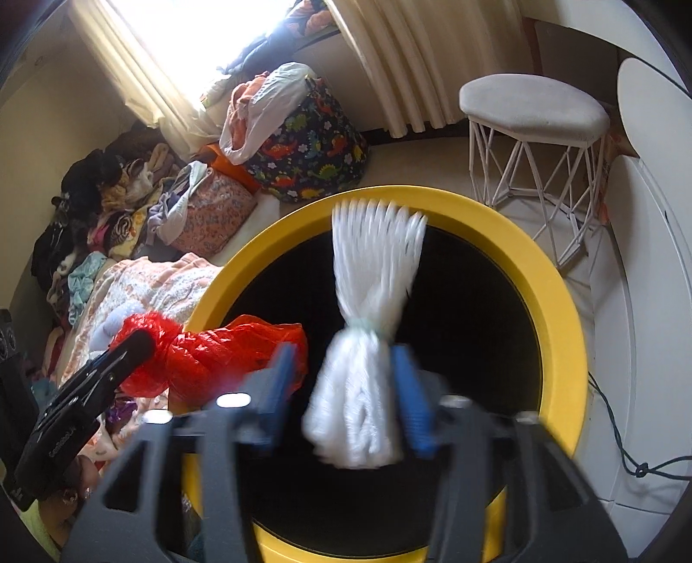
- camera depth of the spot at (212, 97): 116 centimetres
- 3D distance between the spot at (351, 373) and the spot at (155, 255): 169 centimetres
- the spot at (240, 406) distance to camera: 7 centimetres
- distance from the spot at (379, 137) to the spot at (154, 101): 141 centimetres
